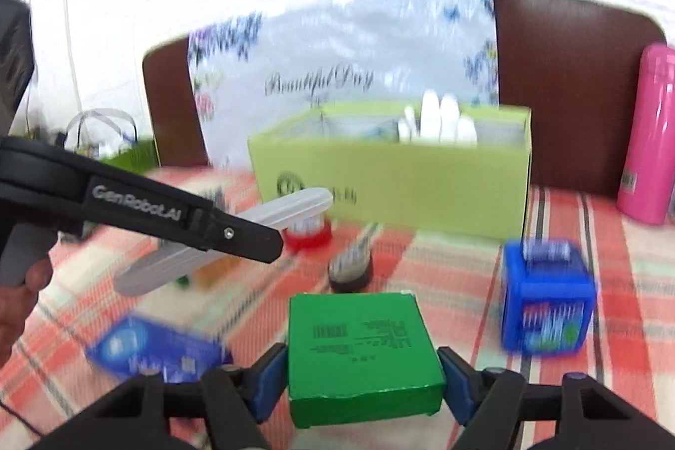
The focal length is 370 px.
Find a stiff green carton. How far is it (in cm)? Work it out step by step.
Position in the image: (360, 353)
Endpoints: (287, 363), (433, 347)
Span in the image = √((433 − 287)² + (363 − 347)²) = 147 px
Actual span ≈ 4.9 cm
Depth = focal length × actual span / span in the image = 370 × 4.9 / 147 = 12.3 cm
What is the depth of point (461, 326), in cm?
24.6
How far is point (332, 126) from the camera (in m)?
0.491
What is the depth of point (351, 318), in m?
0.133
